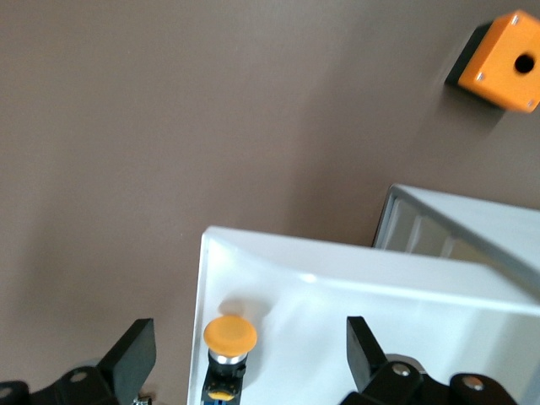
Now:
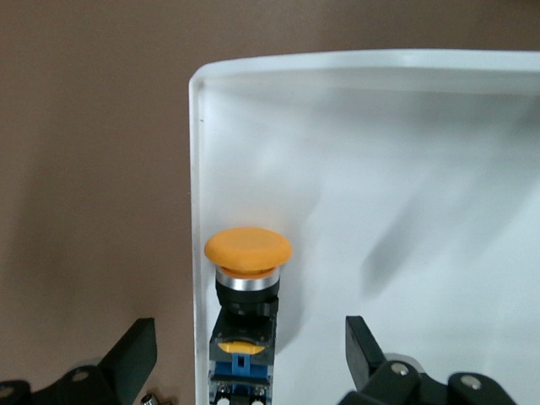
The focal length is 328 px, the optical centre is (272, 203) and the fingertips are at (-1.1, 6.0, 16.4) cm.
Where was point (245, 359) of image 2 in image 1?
[223, 401]
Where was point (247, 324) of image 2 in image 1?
[226, 380]
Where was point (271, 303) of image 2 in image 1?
[241, 370]
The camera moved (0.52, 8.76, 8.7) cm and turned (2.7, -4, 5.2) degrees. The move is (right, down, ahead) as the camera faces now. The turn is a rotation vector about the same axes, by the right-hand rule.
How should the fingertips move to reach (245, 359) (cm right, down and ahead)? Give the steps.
In image 1: (223, 401)
Lens distortion: small
Corrected for the turn = (223, 401) rotated by (-2.7, 4, -5.2) degrees = (264, 424)
Disparity in y = 424 − 359 = 65 px
Pixels from centre = 424 − 203 = 221 px
Depth = (focal length × move down − pixels from centre × move ahead) / disparity = (328 × 8.76 − 221 × 8.7) / 65 = (2873.28 − 1922.7) / 65 = 950.58 / 65 = 14.6 cm
Right of the camera = (x − centre x) × depth / focal length = (245 − 272) × 14.6 / 328 = -1.2 cm
Down from the camera = (y − centre y) × depth / focal length = (359 − 203) × 14.6 / 328 = 6.9 cm
Offset = (right, down, depth) − fingertips = (-1.2, 6.9, 14.6) − (-1.1, 6.0, 16.4) = (-0.1, 0.9, -1.8) cm
Is that point where the fingertips would close? yes
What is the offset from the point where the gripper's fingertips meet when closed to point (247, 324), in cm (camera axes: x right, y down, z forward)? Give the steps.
In image 1: (226, 380)
Lens distortion: small
Corrected for the turn = (226, 380) rotated by (-2.7, 4, -5.2) degrees = (265, 402)
Disparity in y = 402 − 324 = 78 px
Pixels from centre = 402 − 203 = 199 px
Depth = (focal length × move down − pixels from centre × move ahead) / disparity = (328 × 8.76 − 199 × 8.7) / 78 = (2873.28 − 1731.3) / 78 = 1141.98 / 78 = 14.6 cm
Right of the camera = (x − centre x) × depth / focal length = (247 − 272) × 14.6 / 328 = -1.1 cm
Down from the camera = (y − centre y) × depth / focal length = (324 − 203) × 14.6 / 328 = 5.4 cm
Offset = (right, down, depth) − fingertips = (-1.1, 5.4, 14.6) − (-1.1, 6.0, 16.4) = (0.0, -0.6, -1.8) cm
Is that point where the fingertips would close? yes
